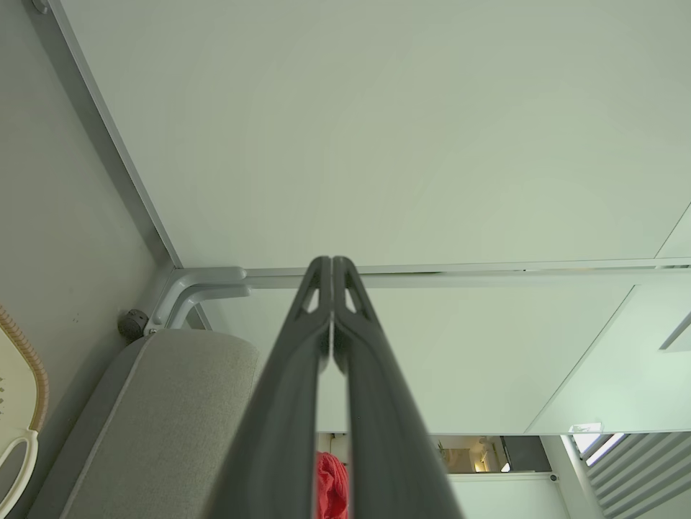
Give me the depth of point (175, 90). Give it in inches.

22.3 in from the camera.

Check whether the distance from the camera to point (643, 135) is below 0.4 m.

No

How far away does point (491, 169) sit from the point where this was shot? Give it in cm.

68.2 cm.

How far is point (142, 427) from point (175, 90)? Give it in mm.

My estimate is 551 mm.

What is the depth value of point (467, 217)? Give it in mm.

About 763 mm.

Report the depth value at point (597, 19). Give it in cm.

50.3 cm or so.

